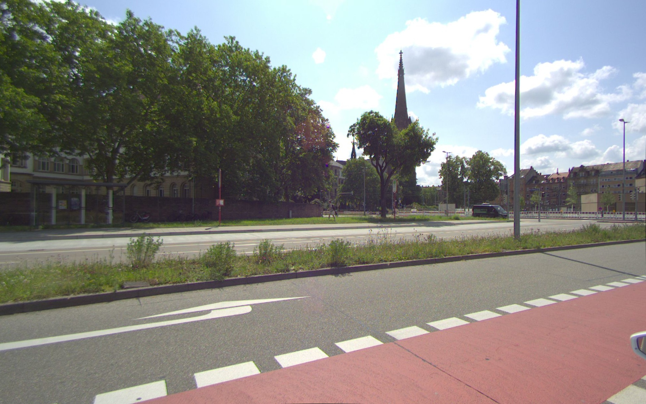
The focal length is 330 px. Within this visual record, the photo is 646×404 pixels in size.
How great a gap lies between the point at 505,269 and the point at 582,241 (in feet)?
24.7

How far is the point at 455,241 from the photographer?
1070cm

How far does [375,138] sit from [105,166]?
25113 mm

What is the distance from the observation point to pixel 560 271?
7.38 metres

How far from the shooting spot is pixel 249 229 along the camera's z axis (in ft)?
64.9

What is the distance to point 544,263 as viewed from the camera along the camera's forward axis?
8501mm

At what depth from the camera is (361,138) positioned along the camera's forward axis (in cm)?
3434

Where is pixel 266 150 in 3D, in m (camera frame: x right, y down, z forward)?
(-6.62, -5.73, 37.05)

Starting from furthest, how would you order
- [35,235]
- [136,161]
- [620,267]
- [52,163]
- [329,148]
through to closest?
[52,163]
[329,148]
[136,161]
[35,235]
[620,267]

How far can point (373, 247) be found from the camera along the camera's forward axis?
9.31 metres

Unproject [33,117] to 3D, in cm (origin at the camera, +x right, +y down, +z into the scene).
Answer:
(-1628, -465, 1846)

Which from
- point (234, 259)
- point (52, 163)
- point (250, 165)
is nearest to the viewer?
point (234, 259)

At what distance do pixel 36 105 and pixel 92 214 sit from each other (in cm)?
858

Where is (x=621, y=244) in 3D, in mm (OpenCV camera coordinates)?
(10993, 1450, 12311)

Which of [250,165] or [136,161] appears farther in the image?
[250,165]

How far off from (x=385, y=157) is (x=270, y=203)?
59.5ft

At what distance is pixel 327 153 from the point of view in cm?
4705

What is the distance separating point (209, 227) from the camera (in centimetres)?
1916

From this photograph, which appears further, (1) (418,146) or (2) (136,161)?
(1) (418,146)

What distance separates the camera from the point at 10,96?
57.8 ft

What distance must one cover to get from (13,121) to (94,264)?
2186 cm

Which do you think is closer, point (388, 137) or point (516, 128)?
point (516, 128)

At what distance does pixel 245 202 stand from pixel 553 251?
113 ft
